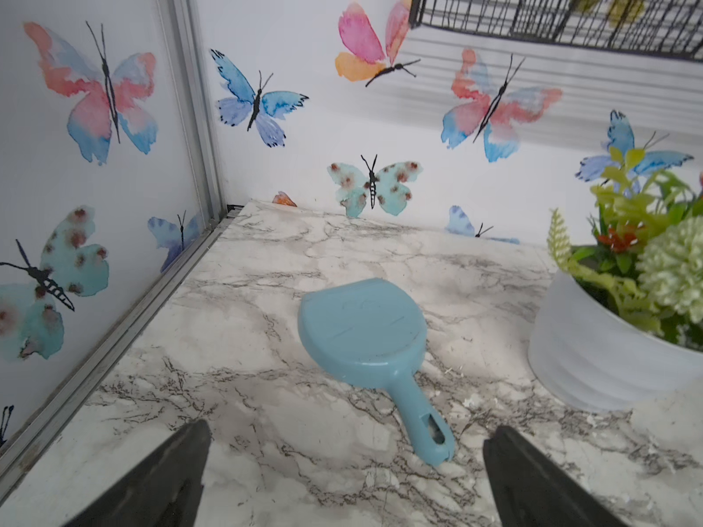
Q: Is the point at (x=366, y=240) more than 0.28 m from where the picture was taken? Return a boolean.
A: True
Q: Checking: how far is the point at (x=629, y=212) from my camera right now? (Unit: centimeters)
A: 22.8 cm.
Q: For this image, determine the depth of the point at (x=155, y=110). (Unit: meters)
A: 0.376 m.
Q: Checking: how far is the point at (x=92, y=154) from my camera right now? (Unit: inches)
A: 12.3 in.
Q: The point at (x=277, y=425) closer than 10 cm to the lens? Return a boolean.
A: False
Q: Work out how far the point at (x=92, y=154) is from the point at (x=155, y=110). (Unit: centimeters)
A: 10.3 cm.
